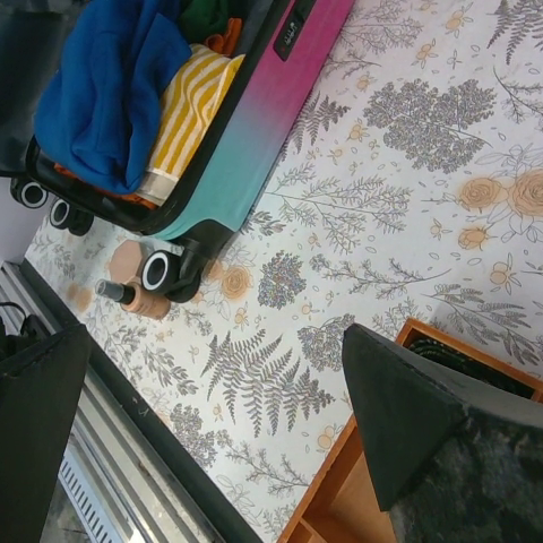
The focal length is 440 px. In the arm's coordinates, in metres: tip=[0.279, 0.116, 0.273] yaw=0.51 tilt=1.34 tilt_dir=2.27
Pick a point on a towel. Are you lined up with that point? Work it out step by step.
Towel: pixel (126, 48)
Going straight down, the gripper lands at: (431, 404)
Gap right in the image ≈ -0.203 m
Gap up in the image ≈ 0.372 m
Image right, in the arm's axes = (cos(yaw), sin(yaw)) = (cos(0.51), sin(0.51)) = (0.873, 0.488)
Image up, in the arm's axes = (-sin(yaw), cos(yaw)) = (-0.488, 0.873)
Move = gap right × image right + gap up × image up = -0.203 × (0.873, 0.488) + 0.372 × (-0.488, 0.873) = (-0.359, 0.226) m
Target = tip + move = (0.279, 0.116) + (-0.359, 0.226) = (-0.080, 0.342) m
Length of the move = √((-0.359)² + 0.226²) = 0.424 m
Lined up (within 0.02 m)? 0.424 ≥ 0.02, so no
